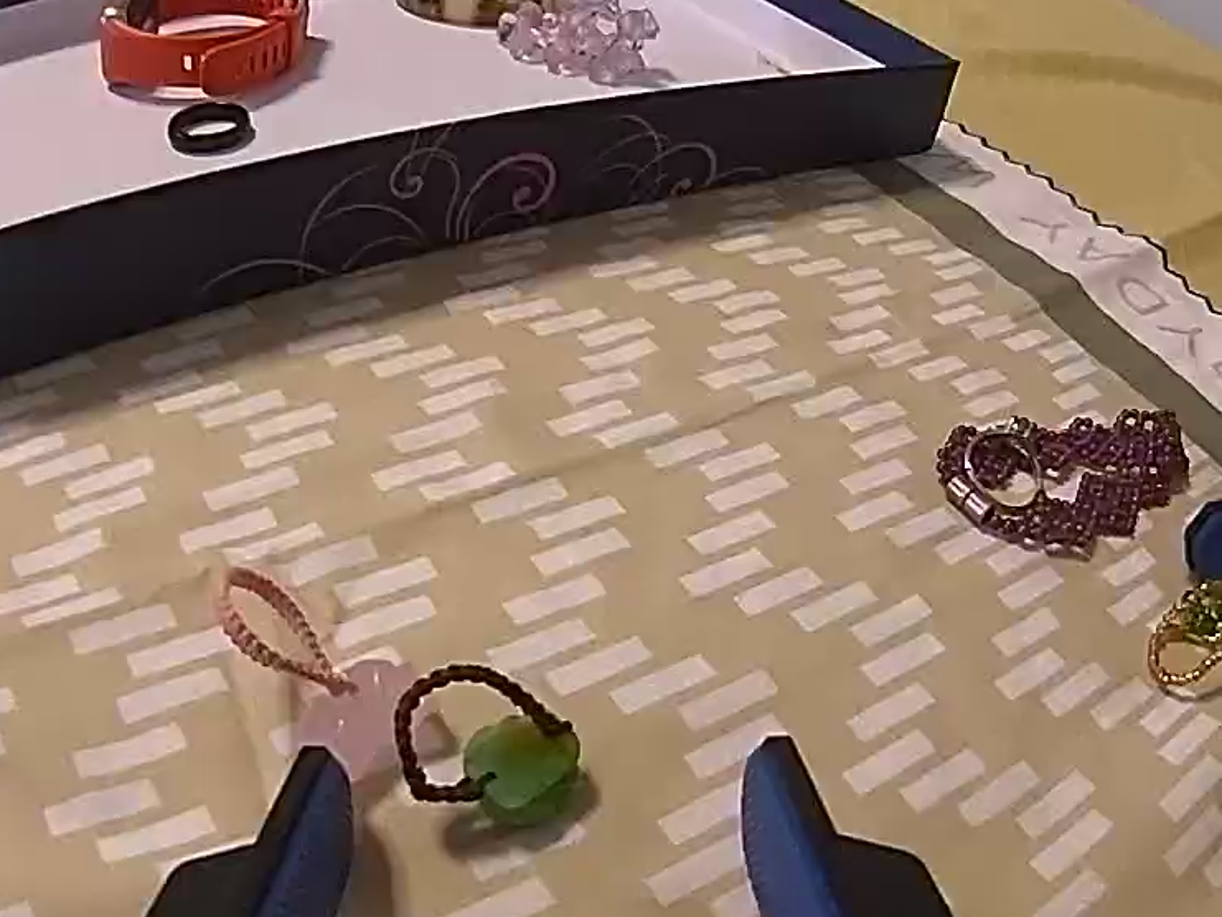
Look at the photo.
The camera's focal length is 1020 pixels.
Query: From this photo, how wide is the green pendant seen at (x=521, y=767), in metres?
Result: I'd put it at 0.015m.
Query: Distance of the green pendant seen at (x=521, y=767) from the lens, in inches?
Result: 5.2in or so.
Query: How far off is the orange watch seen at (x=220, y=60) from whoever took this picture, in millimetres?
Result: 254mm, roughly.
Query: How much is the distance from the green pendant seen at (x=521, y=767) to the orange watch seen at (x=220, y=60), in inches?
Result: Estimated: 8.6in.
